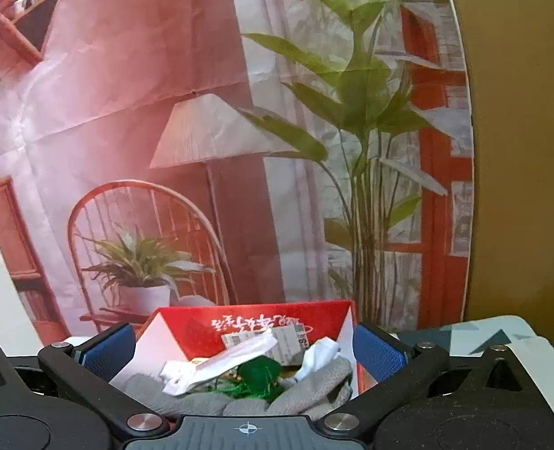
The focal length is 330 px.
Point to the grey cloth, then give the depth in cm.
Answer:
(305, 394), 33.6 cm

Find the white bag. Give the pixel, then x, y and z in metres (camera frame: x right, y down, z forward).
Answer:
[224,362], at (-0.067, 0.180, 0.412)

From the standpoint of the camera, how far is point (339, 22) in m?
0.50

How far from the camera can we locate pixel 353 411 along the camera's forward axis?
0.06 metres

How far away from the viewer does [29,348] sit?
0.93 meters

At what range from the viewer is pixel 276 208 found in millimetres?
635

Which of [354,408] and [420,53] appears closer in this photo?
[354,408]

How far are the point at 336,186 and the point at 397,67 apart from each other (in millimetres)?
246

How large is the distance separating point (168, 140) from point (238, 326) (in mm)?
374

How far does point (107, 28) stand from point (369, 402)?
2.449ft

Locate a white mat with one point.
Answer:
(529,362)

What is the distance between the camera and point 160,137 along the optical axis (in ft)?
2.02

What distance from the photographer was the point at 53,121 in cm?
62.7

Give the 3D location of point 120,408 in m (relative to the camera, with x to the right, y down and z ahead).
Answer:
(-0.031, 0.037, 0.055)

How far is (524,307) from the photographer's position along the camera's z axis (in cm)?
55.1

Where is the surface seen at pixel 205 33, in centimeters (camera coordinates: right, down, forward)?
(-12.1, -35.1, 53.4)

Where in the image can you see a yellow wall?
[529,111]

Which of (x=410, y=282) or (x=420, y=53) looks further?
(x=410, y=282)

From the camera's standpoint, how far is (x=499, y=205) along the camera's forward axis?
538 mm

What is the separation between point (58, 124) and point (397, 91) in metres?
0.71

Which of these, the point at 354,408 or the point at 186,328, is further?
the point at 186,328
